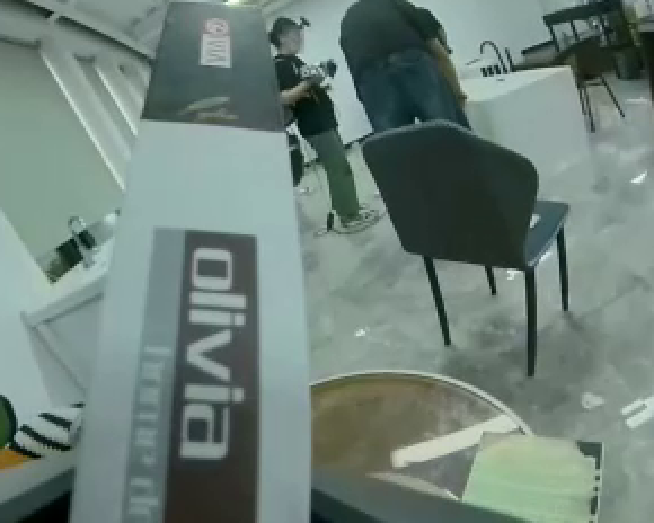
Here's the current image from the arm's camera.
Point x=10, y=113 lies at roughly 1.36 metres from the camera.
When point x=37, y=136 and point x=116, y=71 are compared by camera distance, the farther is point x=116, y=71.
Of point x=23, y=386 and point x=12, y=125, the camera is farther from point x=12, y=125.
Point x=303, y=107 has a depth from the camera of 2.32 metres.
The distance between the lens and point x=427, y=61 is 1.48 metres.
